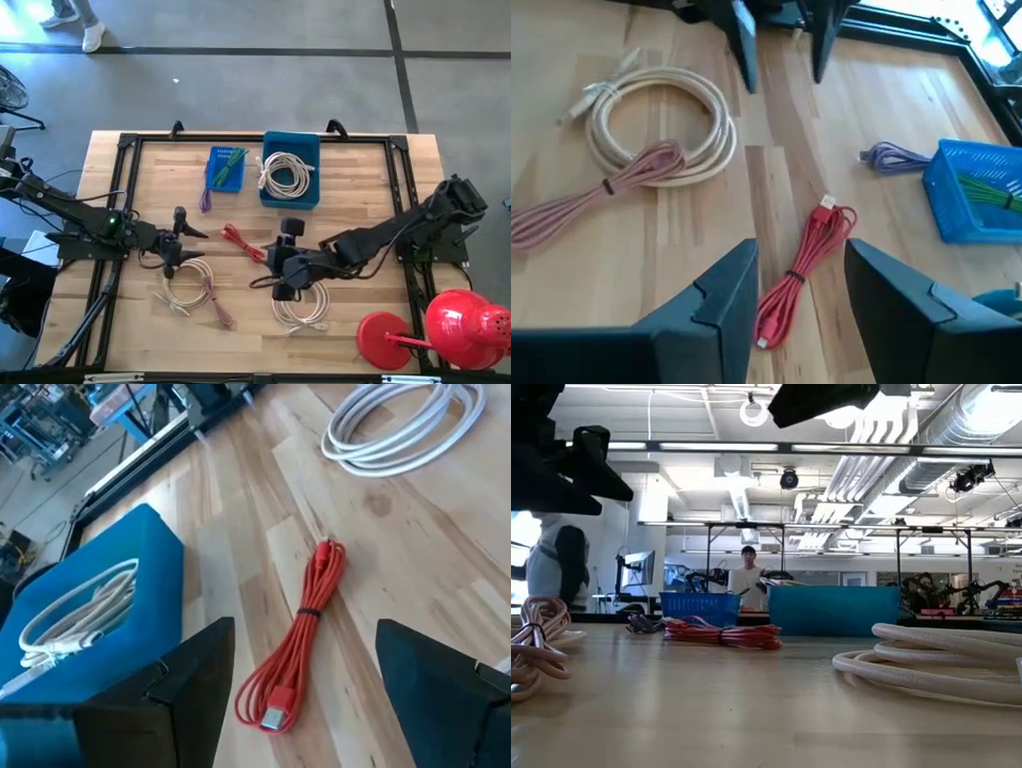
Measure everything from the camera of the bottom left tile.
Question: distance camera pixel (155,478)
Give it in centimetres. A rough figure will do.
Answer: About 64 cm from the camera.

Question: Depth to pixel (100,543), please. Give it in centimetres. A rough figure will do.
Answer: I'd estimate 45 cm.

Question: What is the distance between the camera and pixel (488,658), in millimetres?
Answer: 185 mm from the camera.

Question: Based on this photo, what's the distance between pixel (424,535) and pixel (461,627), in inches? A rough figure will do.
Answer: I'd say 3 in.

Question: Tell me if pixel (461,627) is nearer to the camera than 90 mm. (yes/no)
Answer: No

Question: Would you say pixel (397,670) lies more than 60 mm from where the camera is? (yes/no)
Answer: Yes

